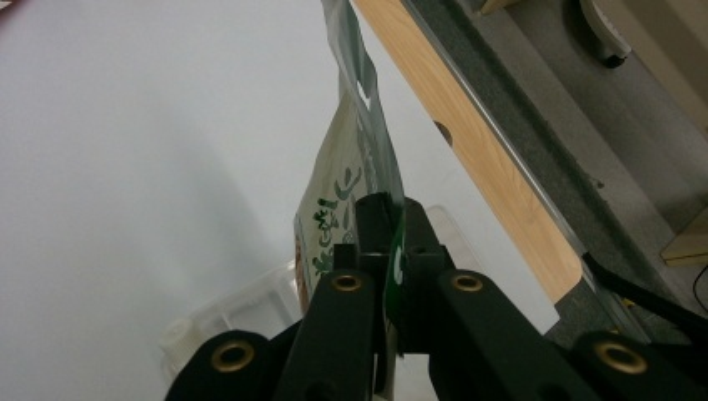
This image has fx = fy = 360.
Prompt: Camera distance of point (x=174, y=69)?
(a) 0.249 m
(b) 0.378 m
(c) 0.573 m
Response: b

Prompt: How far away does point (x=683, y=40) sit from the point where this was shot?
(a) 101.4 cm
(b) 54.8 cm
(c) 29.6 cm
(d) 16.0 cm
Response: a

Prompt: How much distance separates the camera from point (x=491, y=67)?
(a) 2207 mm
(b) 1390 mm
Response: b

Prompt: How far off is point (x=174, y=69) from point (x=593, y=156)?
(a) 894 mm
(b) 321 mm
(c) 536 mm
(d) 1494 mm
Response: d

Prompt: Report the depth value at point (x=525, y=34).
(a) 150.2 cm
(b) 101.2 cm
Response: a

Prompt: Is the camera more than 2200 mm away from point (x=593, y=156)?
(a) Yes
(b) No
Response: b

